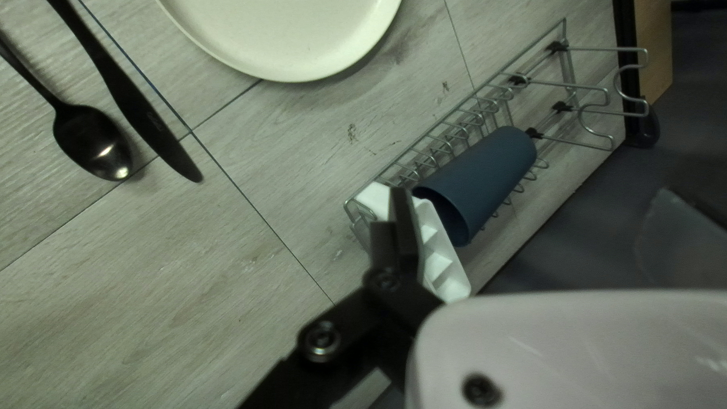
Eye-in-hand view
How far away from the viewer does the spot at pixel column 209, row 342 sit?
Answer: 43.6 cm
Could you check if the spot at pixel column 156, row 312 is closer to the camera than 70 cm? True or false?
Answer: true
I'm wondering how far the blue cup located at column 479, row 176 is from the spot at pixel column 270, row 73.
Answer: 24.7 cm
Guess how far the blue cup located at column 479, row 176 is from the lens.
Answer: 45.4 cm
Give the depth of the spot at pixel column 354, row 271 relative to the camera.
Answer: 51.2 cm
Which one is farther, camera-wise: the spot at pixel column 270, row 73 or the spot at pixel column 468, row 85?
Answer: the spot at pixel column 468, row 85
